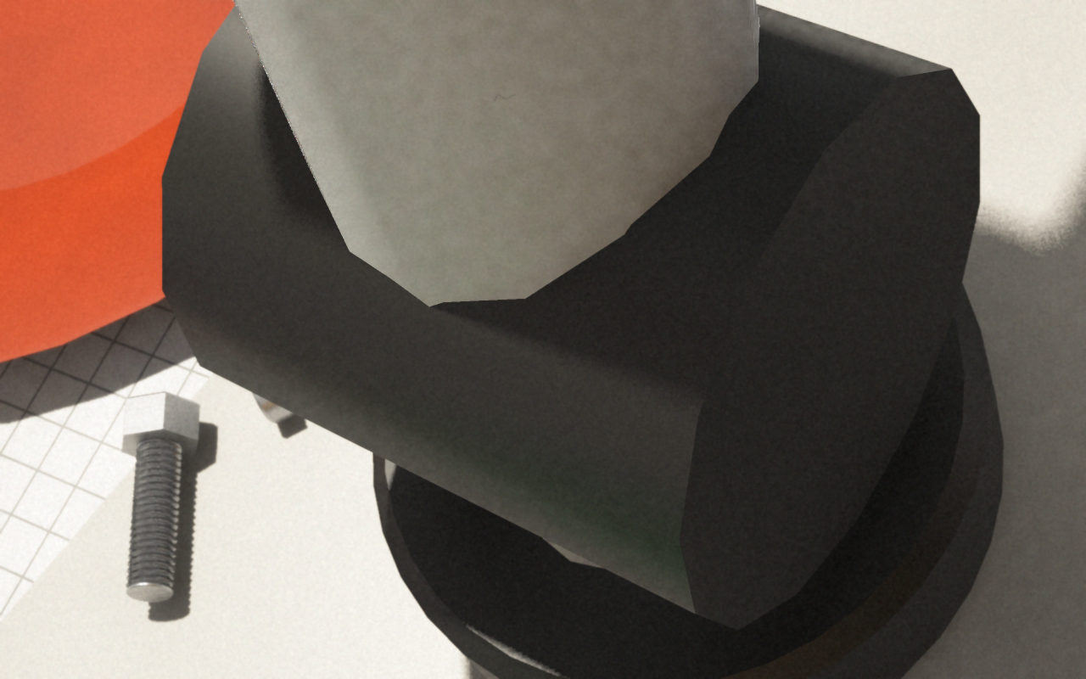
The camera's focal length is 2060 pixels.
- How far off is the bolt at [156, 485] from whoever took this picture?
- 43.1 centimetres.
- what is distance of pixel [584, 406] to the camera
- 28.1 centimetres.
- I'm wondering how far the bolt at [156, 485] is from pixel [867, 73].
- 20.4 centimetres.
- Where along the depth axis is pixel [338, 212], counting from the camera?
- 28.8 centimetres.
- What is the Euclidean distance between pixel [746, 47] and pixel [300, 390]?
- 9.2 centimetres.
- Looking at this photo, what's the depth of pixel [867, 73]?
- 28.5 centimetres.
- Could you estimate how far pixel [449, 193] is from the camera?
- 26.6 centimetres.
